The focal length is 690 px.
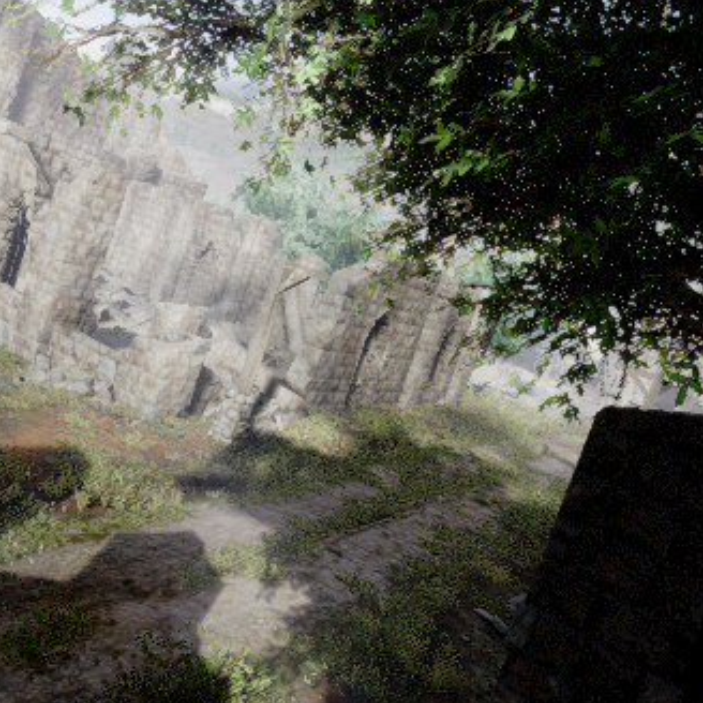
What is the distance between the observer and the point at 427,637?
35.0ft

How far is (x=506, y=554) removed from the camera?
15569mm

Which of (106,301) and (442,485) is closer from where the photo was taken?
(442,485)

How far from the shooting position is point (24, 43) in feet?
98.6

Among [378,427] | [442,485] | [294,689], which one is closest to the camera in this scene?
[294,689]

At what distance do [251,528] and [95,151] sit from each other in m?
29.4

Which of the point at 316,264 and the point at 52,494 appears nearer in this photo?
the point at 52,494

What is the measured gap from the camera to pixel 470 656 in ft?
35.6

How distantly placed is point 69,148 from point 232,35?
1302 inches

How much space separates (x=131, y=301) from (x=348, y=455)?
1567cm

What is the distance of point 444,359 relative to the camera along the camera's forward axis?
3228 centimetres

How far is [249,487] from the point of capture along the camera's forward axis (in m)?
14.5

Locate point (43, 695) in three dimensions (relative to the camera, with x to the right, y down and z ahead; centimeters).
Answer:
(-313, 347, 709)

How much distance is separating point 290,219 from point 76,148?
64.8 ft

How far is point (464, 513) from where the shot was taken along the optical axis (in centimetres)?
1710

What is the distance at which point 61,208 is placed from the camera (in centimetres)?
1866

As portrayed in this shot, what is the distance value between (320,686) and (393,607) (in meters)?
2.33

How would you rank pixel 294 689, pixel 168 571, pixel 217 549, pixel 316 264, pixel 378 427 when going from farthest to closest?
pixel 316 264, pixel 378 427, pixel 217 549, pixel 168 571, pixel 294 689

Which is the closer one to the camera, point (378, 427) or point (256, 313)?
point (378, 427)

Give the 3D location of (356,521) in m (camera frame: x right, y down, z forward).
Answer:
(0.08, 3.44, 14.25)

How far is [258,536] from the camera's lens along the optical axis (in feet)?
39.9

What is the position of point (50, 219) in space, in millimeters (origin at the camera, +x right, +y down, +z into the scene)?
(-8511, -3727, 18851)

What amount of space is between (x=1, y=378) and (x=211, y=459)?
5.70 metres
